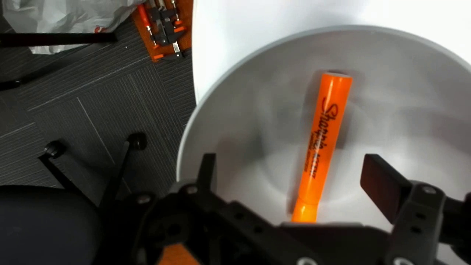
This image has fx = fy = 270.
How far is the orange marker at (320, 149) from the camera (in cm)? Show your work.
True size ≈ 1.8 cm
Opposite edges: (307, 146), (333, 152)
Size in the image = √((333 - 307)² + (152 - 146)²) = 27 px
Depth = focal length · true size / size in the image = 270 · 1.8 / 27 = 18.0 cm
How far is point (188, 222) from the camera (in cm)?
11.2
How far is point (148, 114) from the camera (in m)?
0.977
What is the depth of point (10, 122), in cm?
108.7
